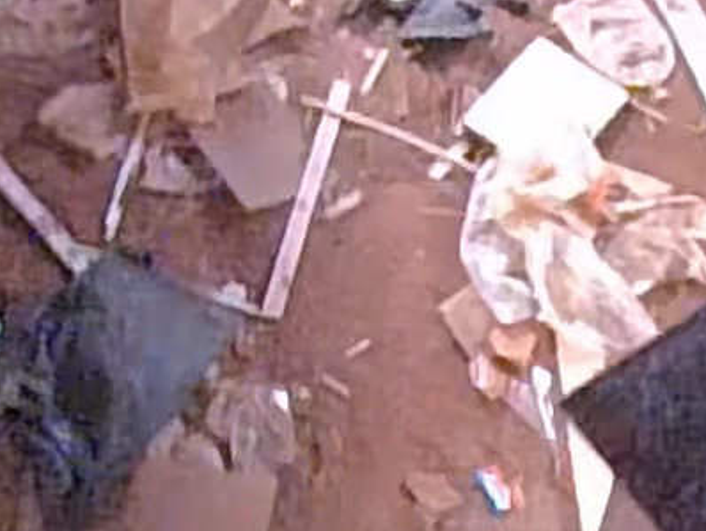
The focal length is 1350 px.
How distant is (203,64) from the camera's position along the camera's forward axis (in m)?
1.71

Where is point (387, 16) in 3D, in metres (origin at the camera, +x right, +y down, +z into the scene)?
(0.048, -0.340, 1.852)

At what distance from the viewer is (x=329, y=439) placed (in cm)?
151.8

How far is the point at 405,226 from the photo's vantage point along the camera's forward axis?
1667 mm

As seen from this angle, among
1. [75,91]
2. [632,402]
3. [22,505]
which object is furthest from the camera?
[75,91]

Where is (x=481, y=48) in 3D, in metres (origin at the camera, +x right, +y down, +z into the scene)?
(0.170, -0.286, 1.784)

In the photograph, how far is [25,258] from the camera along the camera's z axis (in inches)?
64.16

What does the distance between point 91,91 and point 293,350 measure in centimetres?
48.2

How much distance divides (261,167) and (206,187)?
0.07 metres

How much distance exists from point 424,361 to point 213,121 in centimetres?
41.6

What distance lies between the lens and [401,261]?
5.375 feet

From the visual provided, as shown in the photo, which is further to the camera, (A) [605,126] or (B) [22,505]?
(A) [605,126]

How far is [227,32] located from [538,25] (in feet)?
1.37

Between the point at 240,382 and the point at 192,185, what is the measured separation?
0.29m

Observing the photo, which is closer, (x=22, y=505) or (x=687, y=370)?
(x=687, y=370)

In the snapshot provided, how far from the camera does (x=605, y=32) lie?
5.970ft

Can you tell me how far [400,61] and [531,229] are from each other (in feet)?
1.08

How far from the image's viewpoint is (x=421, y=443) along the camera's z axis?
1.51m

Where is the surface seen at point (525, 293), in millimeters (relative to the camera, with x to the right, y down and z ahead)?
(203, 33, 1583)

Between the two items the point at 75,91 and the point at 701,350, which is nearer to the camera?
the point at 701,350

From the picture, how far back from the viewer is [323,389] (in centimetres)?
154.7

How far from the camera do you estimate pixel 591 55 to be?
70.63 inches

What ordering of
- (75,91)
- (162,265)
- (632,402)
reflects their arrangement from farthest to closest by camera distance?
1. (75,91)
2. (162,265)
3. (632,402)
